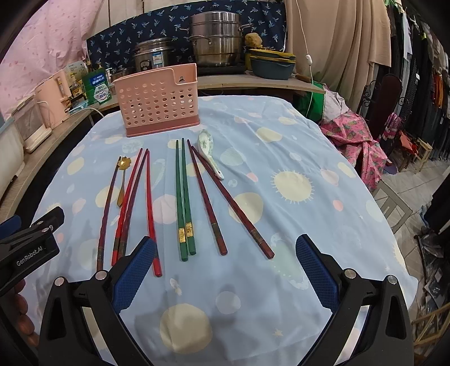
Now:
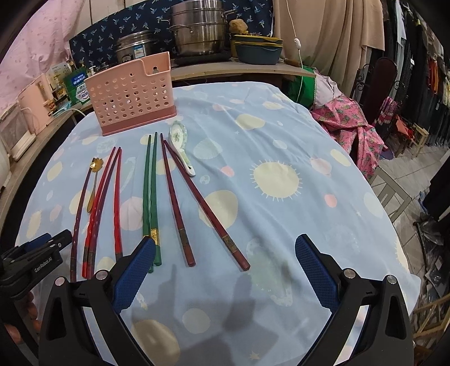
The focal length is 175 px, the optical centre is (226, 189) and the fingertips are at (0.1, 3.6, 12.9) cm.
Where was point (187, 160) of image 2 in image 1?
[216, 165]
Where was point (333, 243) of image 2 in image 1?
[339, 240]
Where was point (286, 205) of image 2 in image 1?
[301, 207]
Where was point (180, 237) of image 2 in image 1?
[213, 230]
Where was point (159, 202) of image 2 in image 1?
[191, 199]
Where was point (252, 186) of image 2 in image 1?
[273, 191]
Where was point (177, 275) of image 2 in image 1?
[210, 262]
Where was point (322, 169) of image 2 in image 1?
[330, 179]
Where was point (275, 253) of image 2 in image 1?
[293, 245]
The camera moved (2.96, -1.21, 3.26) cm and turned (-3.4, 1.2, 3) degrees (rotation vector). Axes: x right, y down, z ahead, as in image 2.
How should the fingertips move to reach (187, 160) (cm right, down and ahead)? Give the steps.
Match in image 1: (216, 165)
Lens distortion: small
With the camera's turn undone = (216, 165) rotated by (3.4, -1.2, -3) degrees = (211, 155)
Disparity in x = 211 - 187 = 24 px
Pixels from centre = 211 - 226 = -15 px
Depth = (focal length * move right - pixels from centre * move ahead) / disparity = (175 * 2.96 - (-15) * 3.26) / 24 = (518 - (-48.9)) / 24 = 566.9 / 24 = 23.6 cm
Right of the camera = (x - centre x) * depth / focal length = (187 - 226) * 23.6 / 175 = -5.3 cm
Down from the camera = (y - centre y) * depth / focal length = (160 - 189) * 23.6 / 175 = -3.9 cm
From the fingertips = (right, down, depth) - fingertips = (-5.3, -3.9, 23.6) - (0.1, 3.6, 12.9) = (-5.4, -7.5, 10.7) cm
Would closing now pinch that exact spot? no
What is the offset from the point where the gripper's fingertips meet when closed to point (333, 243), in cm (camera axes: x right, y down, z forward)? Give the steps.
Match in image 1: (339, 240)
Lens distortion: large, but it has little effect on this depth
With the camera's turn undone = (339, 240) rotated by (3.4, -1.2, -3) degrees = (334, 223)
Disparity in y = 223 - 243 = -20 px
Pixels from centre = 223 - 189 = 34 px
Depth = (focal length * move down - pixels from centre * move ahead) / disparity = (175 * (-1.21) - 34 * 3.26) / (-20) = (-211.75 - 110.84) / (-20) = -322.59 / (-20) = 16.1 cm
Right of the camera: about 11.9 cm
Down from the camera: about 6.0 cm
From the fingertips = (right, down, depth) - fingertips = (11.9, 6.0, 16.1) - (0.1, 3.6, 12.9) = (11.8, 2.4, 3.2) cm
Would closing now pinch that exact spot? no
